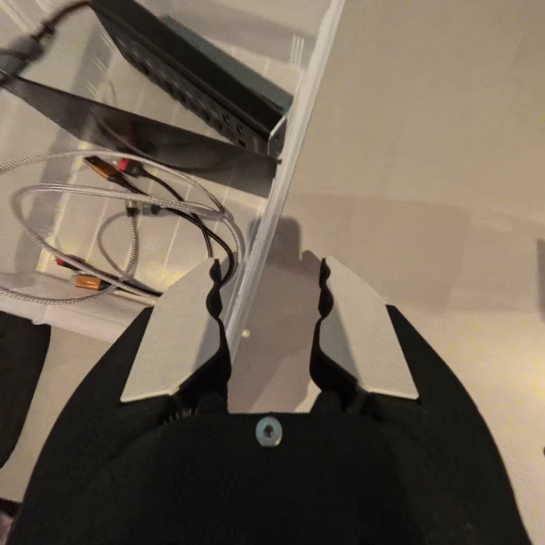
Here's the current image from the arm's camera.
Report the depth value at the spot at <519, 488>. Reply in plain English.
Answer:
Roughly 0.251m from the viewpoint.
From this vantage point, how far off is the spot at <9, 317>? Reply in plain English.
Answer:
Maybe 0.191m.
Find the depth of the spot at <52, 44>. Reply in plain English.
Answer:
It's about 0.173m away.
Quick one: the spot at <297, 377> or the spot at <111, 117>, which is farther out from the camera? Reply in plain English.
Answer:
Looks like the spot at <297, 377>.
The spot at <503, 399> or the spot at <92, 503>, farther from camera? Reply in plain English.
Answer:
The spot at <503, 399> is the more distant one.
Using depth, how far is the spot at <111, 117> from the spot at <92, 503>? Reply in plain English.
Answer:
Best guess: 0.198m.
